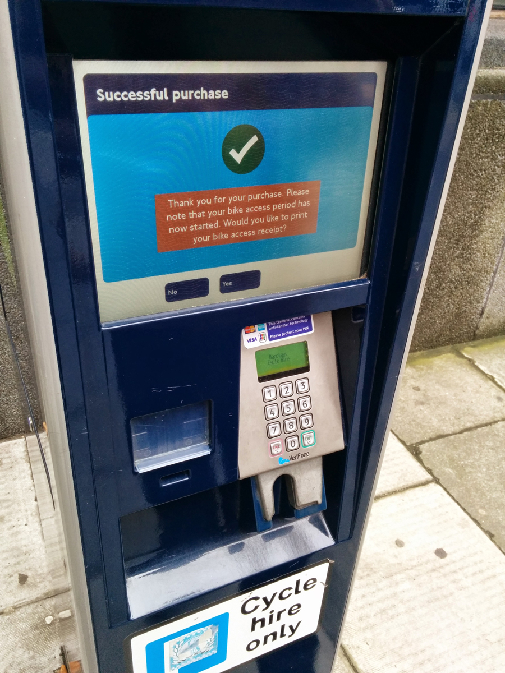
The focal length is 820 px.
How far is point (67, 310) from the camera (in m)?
0.68
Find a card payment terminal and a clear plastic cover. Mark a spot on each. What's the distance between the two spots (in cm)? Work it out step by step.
Card payment terminal: at (289, 407), depth: about 83.5 cm
Clear plastic cover: at (171, 436), depth: about 79.1 cm
Offset in the image plane: about 11.8 cm
Depth offset = 83.5 - 79.1 = 4.4 cm
Total distance = sqrt(offset in the image plane^2 + depth offset^2) = sqrt(11.8^2 + 4.4^2) = 12.6 cm
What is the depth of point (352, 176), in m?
0.75
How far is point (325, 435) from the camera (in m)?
0.86
